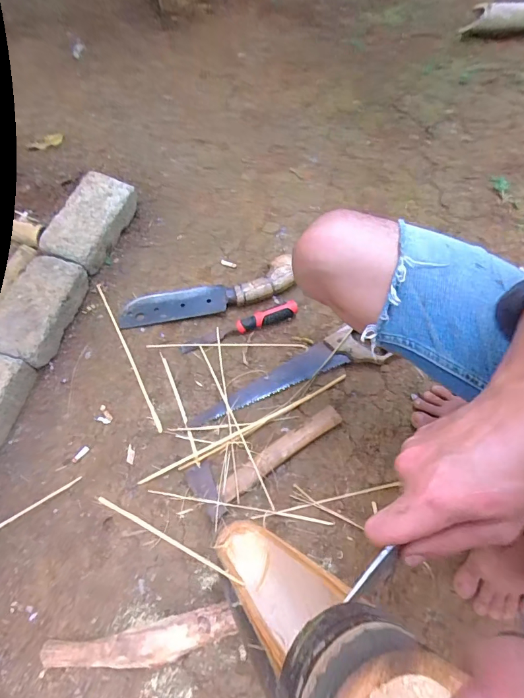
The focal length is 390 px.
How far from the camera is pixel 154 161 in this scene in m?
0.971

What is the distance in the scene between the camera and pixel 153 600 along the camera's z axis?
23.17 inches

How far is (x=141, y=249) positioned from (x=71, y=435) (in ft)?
1.367

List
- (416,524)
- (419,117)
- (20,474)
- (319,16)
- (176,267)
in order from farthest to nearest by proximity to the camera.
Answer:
(319,16) → (419,117) → (176,267) → (20,474) → (416,524)

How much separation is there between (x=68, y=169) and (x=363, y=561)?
1052 mm

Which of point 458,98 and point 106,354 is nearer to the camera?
point 106,354

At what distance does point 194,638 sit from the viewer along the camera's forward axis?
1.718ft

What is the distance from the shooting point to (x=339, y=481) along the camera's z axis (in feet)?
2.123

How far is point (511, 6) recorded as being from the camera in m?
1.166

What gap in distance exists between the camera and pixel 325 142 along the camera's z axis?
0.989m

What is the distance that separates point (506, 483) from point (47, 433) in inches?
27.64

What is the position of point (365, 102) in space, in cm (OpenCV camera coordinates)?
(27.2, -64.4, 102.2)

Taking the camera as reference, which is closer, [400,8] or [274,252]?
[274,252]

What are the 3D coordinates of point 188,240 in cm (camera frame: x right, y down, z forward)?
(-16.4, -24.2, 87.1)

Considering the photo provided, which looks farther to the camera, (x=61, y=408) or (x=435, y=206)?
(x=435, y=206)

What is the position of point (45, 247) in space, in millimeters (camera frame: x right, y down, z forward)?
(-432, -202, 778)

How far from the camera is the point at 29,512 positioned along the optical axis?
634 millimetres

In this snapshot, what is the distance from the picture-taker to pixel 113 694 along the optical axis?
545 millimetres

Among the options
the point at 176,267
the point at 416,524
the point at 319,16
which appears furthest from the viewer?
the point at 319,16

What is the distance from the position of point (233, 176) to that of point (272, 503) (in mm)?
757

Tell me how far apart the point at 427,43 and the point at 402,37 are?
5.51 inches

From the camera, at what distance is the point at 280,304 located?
0.773m

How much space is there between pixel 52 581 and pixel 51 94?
1270mm
